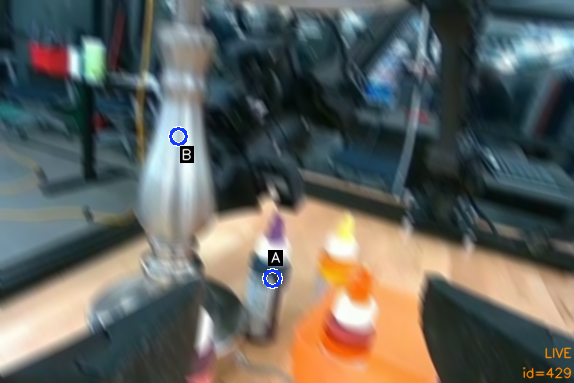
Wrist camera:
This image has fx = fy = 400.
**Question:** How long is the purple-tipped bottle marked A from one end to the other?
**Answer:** ~12 centimetres

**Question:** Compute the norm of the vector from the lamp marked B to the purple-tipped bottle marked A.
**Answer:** ~14 centimetres

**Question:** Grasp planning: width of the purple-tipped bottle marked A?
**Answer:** ~3 centimetres

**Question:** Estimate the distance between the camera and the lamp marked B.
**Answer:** ~27 centimetres

